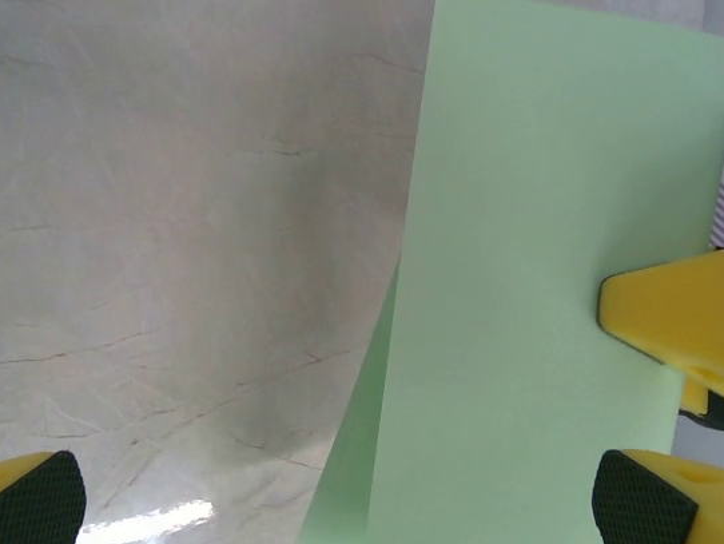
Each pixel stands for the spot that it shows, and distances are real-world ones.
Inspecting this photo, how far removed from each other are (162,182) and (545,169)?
0.111 metres

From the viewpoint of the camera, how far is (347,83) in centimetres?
21.2

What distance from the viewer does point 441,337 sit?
141mm

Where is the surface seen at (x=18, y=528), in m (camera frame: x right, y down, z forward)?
(-0.050, 0.037, 0.072)

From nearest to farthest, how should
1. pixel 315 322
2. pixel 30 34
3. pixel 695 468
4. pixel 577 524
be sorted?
pixel 695 468 → pixel 30 34 → pixel 577 524 → pixel 315 322

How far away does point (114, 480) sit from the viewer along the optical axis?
14.9 centimetres

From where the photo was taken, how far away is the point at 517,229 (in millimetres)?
146

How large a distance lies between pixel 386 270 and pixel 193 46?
4.73 inches

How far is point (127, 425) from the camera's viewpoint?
151 mm

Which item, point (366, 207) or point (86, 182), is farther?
point (366, 207)

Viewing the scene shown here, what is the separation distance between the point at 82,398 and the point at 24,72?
0.287 feet

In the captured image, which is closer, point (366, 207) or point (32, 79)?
point (32, 79)

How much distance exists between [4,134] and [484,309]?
0.131m

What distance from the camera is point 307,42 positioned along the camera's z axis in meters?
0.196

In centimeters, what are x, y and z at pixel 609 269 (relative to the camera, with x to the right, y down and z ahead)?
(7.1, -0.1, 15.5)

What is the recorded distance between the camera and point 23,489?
7.4cm

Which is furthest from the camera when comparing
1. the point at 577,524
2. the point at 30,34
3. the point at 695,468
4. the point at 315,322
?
the point at 315,322

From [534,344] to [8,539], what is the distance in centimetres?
12.7

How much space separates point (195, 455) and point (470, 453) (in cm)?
8.9

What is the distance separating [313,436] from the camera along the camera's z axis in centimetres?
20.8

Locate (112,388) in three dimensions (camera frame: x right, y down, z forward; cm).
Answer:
(-7.3, 3.4, 14.8)

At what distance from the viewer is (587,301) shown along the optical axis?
153mm
